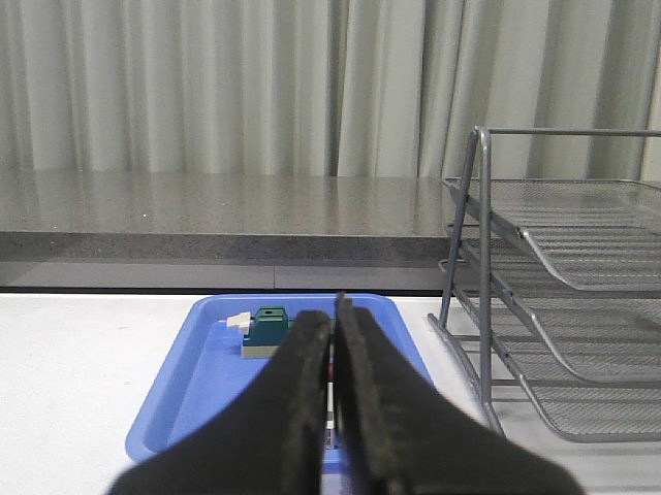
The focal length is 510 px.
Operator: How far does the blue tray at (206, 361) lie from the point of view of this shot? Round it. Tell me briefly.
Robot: Maybe 56 centimeters.
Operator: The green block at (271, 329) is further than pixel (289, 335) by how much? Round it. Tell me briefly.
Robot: Around 46 centimeters deeper.
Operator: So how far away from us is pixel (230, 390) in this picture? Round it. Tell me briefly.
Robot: Maybe 51 centimeters.
